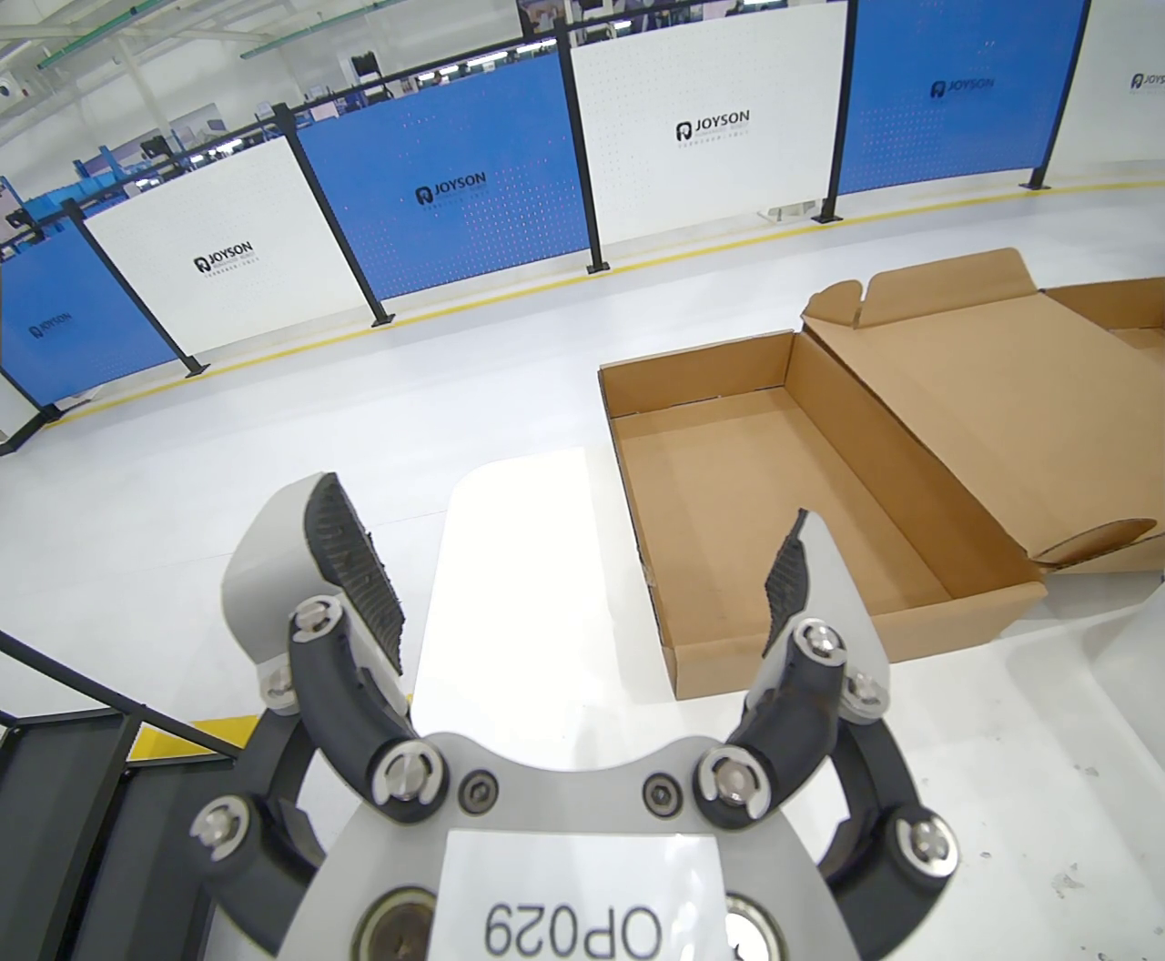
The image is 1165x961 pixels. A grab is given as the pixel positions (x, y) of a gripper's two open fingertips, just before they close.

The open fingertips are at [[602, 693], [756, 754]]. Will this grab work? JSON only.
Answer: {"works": false, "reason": "misses"}

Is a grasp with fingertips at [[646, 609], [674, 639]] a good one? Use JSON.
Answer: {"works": false, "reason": "too_narrow"}

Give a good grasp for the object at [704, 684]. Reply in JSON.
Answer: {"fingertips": [[632, 604], [672, 583]]}

